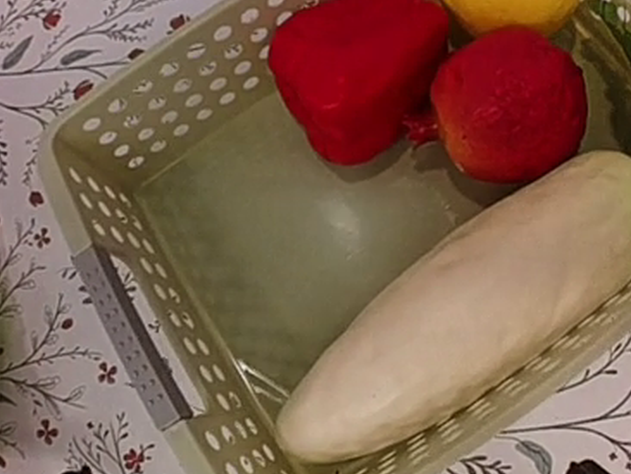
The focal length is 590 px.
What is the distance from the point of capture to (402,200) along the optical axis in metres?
0.294

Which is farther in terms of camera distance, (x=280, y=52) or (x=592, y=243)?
(x=280, y=52)

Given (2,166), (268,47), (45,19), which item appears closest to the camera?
(268,47)

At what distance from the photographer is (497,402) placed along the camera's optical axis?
208 millimetres

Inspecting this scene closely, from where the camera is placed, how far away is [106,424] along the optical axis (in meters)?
0.298

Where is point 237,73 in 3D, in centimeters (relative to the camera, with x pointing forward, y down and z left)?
(28.6, -8.2, 4.0)

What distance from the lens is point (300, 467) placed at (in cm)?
26.4

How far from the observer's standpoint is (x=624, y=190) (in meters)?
0.218

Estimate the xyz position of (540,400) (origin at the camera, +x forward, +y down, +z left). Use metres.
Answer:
(0.188, 0.057, -0.077)

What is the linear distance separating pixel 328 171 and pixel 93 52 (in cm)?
18.2

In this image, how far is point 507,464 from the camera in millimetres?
260

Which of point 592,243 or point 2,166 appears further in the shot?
point 2,166

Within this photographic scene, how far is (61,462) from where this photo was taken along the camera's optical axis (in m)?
0.297

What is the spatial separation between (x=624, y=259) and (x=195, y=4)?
288 mm

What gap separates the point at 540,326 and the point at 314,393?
3.67 inches

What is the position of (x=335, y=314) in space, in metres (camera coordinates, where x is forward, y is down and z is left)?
(0.287, 0.038, -0.010)

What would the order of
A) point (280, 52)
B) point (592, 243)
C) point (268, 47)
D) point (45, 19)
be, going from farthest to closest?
point (45, 19) → point (268, 47) → point (280, 52) → point (592, 243)

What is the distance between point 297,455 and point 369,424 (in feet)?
0.117

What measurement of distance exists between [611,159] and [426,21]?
10.5 centimetres

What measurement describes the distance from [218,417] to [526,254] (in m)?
0.140

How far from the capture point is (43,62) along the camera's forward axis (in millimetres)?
360

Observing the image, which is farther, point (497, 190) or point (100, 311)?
point (497, 190)

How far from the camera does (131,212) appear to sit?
0.300 meters
